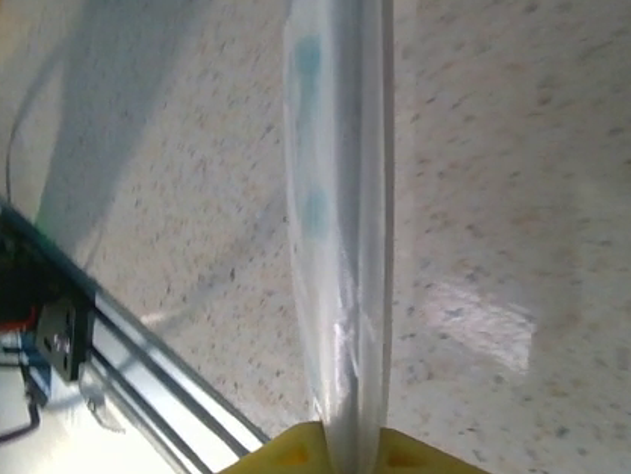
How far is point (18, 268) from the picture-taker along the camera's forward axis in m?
0.455

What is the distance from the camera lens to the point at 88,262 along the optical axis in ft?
1.357

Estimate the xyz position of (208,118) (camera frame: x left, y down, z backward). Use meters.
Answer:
(0.052, -0.057, -0.291)

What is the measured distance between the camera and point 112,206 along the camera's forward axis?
0.379 meters

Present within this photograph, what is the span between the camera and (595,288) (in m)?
0.157

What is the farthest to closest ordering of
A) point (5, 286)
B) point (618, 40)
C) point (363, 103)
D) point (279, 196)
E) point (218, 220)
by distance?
point (5, 286) → point (218, 220) → point (279, 196) → point (618, 40) → point (363, 103)

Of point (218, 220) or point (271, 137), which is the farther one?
point (218, 220)

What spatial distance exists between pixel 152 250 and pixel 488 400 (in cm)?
22.1

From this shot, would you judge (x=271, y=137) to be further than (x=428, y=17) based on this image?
Yes

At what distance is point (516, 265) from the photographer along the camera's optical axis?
0.174 metres

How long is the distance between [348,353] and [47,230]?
0.439 m

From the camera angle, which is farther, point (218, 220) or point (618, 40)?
point (218, 220)

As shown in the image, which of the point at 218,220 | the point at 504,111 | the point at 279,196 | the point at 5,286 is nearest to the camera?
the point at 504,111

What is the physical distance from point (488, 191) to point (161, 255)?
21.1 centimetres

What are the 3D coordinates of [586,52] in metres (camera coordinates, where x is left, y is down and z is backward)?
(-0.073, -0.050, -0.155)

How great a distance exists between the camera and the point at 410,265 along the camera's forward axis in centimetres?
20.5

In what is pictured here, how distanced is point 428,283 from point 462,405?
41 mm

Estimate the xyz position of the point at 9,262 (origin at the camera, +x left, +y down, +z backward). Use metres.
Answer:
(0.231, 0.020, -0.459)

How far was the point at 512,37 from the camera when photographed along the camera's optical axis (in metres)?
0.170

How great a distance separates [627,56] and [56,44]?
15.62 inches

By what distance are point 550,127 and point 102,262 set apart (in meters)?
0.315

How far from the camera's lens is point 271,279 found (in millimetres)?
263

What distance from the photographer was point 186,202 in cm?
31.1
